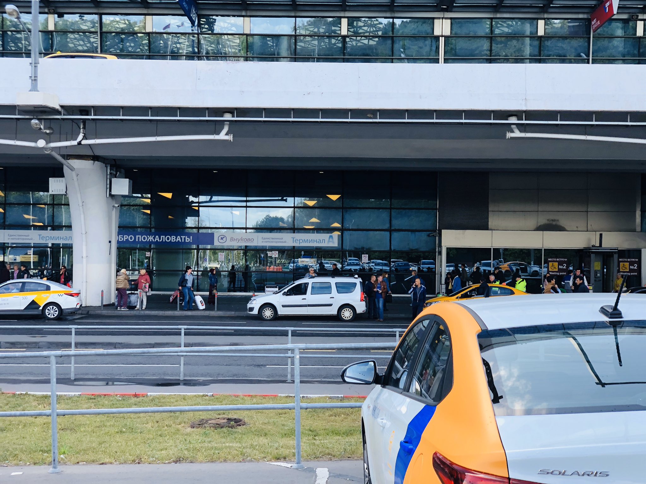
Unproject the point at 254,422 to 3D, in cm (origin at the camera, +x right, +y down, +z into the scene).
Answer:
(-85, 224, 773)

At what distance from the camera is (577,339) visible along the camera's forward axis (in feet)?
8.30

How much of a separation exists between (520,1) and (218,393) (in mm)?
25133

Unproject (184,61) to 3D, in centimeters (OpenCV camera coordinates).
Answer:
(-448, -584, 2016)

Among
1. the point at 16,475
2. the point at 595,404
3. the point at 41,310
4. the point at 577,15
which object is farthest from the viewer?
the point at 577,15

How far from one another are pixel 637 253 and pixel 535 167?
27.4ft

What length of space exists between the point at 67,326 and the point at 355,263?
2117cm

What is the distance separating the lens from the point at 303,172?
31969mm

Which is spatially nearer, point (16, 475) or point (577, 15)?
point (16, 475)

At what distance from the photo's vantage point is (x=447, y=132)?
2120 cm

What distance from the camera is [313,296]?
73.1ft

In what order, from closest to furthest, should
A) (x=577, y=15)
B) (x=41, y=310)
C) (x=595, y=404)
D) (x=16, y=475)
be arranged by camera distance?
(x=595, y=404), (x=16, y=475), (x=41, y=310), (x=577, y=15)

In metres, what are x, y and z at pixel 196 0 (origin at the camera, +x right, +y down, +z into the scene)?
(-5.65, -10.82, 27.98)

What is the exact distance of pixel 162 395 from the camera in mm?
8922

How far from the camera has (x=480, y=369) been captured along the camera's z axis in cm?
238

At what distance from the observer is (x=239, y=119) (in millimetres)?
20203

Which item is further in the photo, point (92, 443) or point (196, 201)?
point (196, 201)

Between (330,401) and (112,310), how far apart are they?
17.8 metres

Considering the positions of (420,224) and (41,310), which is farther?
(420,224)

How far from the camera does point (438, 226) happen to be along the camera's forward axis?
104 ft

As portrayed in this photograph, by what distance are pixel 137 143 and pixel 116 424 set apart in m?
17.0

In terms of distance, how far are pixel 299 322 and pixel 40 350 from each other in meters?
9.55

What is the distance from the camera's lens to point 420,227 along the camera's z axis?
3192 cm
